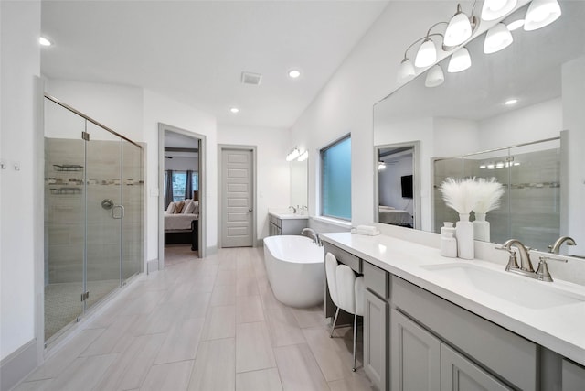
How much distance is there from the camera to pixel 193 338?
1880mm

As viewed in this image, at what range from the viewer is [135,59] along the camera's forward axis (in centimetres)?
275

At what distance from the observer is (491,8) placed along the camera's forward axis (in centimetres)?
110

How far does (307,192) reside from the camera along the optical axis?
4.29 m

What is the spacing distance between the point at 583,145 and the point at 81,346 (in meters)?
3.20

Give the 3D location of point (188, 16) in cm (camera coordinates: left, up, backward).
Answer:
(96, 166, -212)

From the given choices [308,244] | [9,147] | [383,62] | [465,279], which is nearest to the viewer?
[465,279]

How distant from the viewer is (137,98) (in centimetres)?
344

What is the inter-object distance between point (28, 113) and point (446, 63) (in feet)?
9.08

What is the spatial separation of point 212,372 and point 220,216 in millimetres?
3904

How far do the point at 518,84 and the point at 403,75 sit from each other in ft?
2.28

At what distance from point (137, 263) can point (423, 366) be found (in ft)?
12.3

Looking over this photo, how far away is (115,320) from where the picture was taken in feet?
7.13

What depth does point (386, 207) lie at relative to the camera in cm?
206

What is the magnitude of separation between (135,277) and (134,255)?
1.06 feet

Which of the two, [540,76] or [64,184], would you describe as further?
[64,184]

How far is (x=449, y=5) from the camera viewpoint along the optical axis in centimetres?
142

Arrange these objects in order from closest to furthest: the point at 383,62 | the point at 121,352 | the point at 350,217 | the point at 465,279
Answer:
1. the point at 465,279
2. the point at 121,352
3. the point at 383,62
4. the point at 350,217

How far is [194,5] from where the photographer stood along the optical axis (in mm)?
1993

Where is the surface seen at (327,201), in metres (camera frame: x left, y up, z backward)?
(-0.57, -0.10, -3.72)

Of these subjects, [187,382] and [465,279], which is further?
[187,382]

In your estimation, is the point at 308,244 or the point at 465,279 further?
the point at 308,244

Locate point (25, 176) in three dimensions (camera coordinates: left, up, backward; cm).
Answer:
(174, 12, -149)
